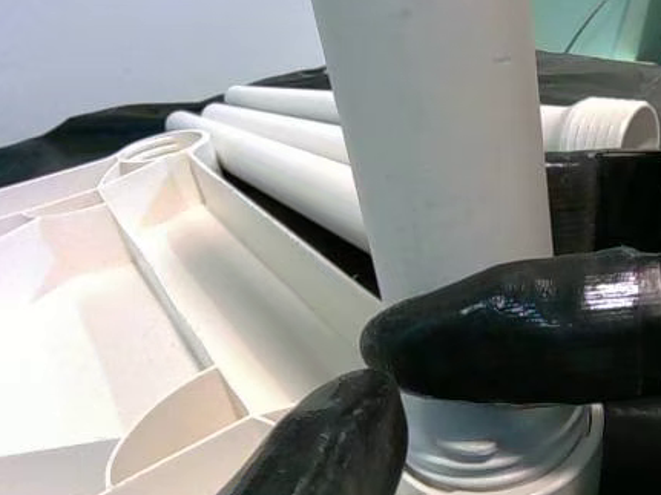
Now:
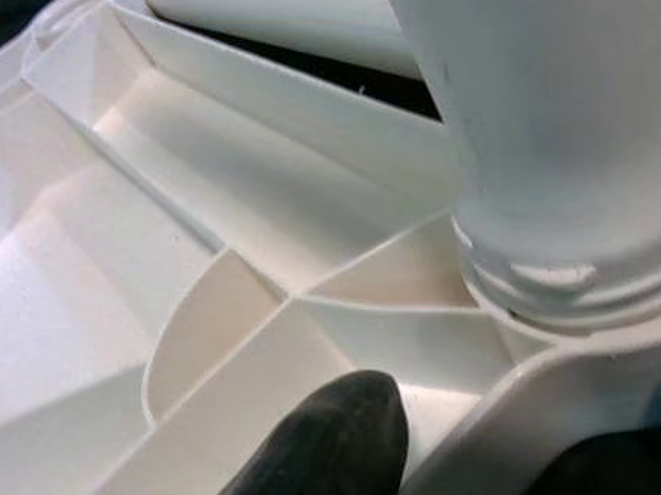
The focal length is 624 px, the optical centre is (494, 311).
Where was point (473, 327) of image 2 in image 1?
hidden
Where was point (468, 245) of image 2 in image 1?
hidden
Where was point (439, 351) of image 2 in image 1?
hidden
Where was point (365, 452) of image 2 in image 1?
on the gripper
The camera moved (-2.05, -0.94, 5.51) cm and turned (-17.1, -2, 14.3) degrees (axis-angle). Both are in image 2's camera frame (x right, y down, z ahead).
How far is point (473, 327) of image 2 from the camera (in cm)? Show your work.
In image 1: hidden, so can't triangulate
Depth ≈ 10.6 cm
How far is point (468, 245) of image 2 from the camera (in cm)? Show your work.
In image 1: hidden, so can't triangulate
Depth ≈ 9.6 cm
